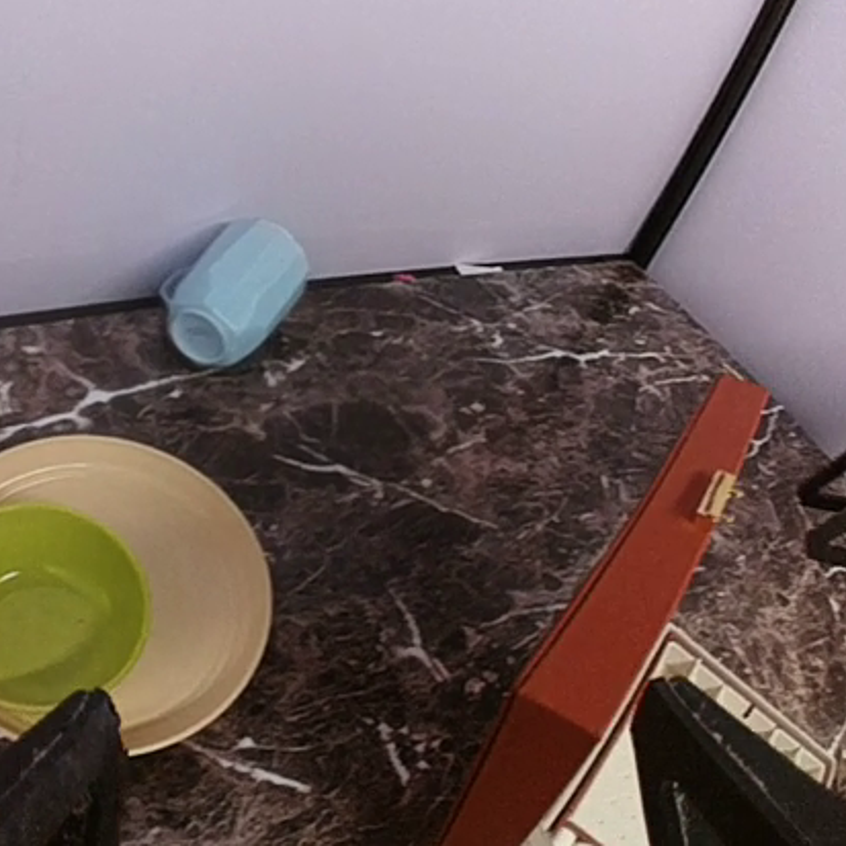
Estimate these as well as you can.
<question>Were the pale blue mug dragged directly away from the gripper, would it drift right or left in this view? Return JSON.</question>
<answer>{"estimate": "left"}</answer>
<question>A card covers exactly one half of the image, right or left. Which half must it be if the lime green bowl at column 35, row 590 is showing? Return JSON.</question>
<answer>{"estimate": "right"}</answer>
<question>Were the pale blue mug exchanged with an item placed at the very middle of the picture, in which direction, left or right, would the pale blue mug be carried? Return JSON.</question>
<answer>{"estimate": "right"}</answer>
